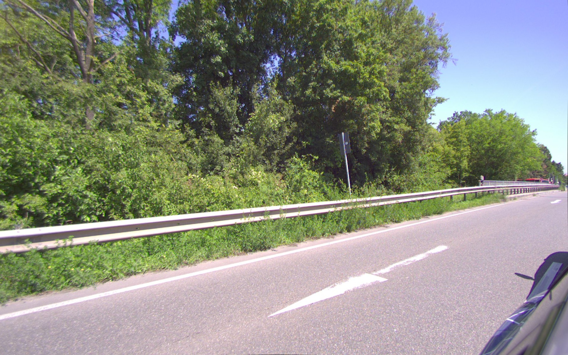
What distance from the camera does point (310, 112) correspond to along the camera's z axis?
509 inches

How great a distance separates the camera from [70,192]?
562cm

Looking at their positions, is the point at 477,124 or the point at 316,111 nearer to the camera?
the point at 316,111

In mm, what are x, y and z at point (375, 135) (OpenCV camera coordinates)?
(4665, -1802, 14327)

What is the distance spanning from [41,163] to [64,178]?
1.52 ft

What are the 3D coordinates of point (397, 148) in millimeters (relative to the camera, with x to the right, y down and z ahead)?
(6705, -1414, 16851)

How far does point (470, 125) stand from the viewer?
56.3 metres

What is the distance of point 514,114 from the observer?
59037mm

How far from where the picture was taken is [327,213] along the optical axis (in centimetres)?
776

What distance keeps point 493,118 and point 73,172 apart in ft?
220

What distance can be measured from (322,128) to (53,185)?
1011 centimetres

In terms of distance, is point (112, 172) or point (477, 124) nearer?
point (112, 172)

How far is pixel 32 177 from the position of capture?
214 inches

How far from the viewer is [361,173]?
15.6m

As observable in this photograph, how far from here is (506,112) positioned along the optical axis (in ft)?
200

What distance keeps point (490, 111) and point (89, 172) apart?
74.8 m

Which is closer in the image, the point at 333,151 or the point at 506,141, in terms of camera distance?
the point at 333,151

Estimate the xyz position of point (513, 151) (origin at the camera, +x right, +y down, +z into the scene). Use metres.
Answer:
(42.91, -4.11, 54.14)

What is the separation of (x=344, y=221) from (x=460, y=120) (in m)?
71.6

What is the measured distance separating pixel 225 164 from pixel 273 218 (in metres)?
5.28

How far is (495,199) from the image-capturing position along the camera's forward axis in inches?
677

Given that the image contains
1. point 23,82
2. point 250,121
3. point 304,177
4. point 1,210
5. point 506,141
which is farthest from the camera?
point 506,141

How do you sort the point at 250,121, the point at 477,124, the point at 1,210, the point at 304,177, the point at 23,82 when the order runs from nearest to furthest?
1. the point at 1,210
2. the point at 23,82
3. the point at 304,177
4. the point at 250,121
5. the point at 477,124
